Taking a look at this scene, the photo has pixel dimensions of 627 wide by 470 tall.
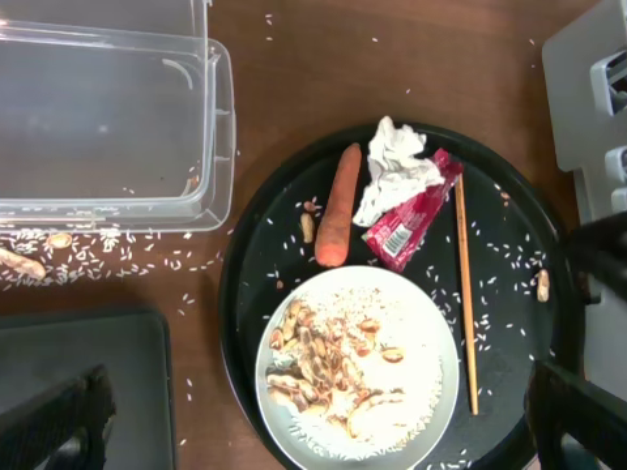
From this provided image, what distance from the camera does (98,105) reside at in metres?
0.39

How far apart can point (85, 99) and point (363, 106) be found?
0.878 feet

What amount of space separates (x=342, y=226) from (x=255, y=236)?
0.268 ft

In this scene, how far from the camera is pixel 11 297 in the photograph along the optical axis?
0.35 metres

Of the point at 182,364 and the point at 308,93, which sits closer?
the point at 182,364

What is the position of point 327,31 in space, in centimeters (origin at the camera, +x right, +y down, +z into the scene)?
(1.5, -21.8, 45.4)

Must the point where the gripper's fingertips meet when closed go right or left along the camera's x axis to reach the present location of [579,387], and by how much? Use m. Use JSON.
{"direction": "right", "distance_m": 0.048}

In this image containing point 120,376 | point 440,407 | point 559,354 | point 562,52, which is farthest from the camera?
point 562,52

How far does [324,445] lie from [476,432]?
15.2 cm

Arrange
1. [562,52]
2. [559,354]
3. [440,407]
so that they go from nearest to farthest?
[440,407]
[559,354]
[562,52]

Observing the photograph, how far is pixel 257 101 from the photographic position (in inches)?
16.73

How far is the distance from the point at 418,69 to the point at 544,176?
18.7 cm

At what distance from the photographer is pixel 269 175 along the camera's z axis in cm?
41.4

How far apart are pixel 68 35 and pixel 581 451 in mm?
479

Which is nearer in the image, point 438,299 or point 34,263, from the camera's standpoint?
point 34,263

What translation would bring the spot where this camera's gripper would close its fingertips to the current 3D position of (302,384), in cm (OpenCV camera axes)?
(-1.1, 9.6, 27.3)

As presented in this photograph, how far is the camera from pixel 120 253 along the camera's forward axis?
0.38 metres

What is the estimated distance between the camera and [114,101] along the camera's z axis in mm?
394

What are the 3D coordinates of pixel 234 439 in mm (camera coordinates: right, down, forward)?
(-68, 176, 365)

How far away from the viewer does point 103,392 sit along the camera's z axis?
9.4 centimetres

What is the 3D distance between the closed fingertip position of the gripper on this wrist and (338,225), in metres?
0.29

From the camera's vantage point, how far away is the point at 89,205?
37.5cm

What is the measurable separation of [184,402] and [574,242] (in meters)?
0.33

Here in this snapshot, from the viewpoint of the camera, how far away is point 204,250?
1.275 feet

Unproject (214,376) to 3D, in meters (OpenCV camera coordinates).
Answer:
(-0.086, 0.124, 0.371)

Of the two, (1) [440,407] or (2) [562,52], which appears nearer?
(1) [440,407]

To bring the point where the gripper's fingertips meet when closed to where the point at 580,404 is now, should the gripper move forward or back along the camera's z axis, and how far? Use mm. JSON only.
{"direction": "back", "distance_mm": 20}
